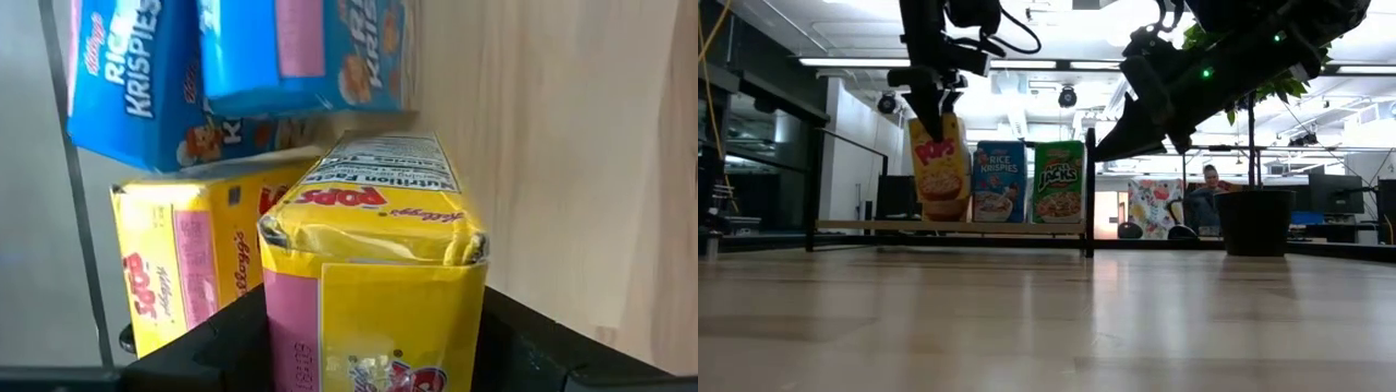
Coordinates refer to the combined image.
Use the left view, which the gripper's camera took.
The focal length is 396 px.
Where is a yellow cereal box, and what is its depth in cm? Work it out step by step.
Position in the image: (370, 232)
Edge pixels: (265, 285), (485, 285)
Apparent size = 485 − 265 = 220 px
Actual size ≈ 4.0 cm
Distance = focal length × actual size ÷ apparent size = 396 × 4.0 ÷ 220 = 7.2 cm
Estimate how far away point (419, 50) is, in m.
0.242
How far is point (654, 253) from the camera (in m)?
0.223
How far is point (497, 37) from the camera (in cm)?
22.6
